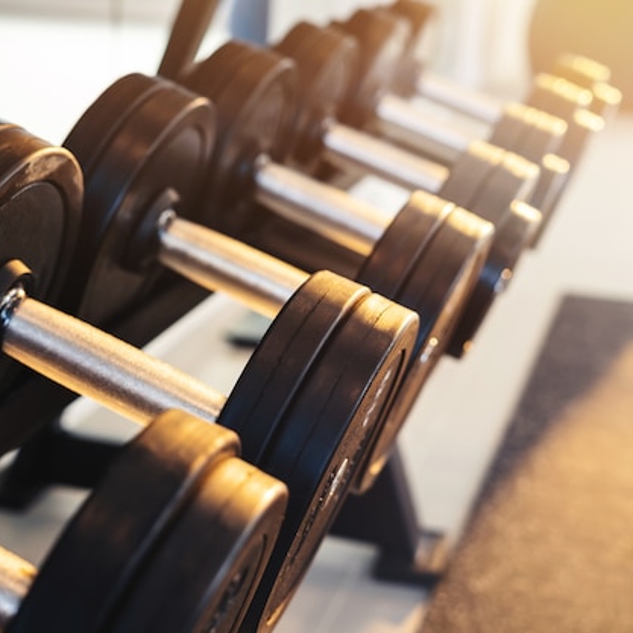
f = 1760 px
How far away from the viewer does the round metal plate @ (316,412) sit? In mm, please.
942 mm.
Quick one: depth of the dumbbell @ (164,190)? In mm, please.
1226 mm.
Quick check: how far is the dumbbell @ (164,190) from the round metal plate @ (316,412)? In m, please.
0.326 m.
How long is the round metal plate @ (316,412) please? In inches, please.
7.6 in.
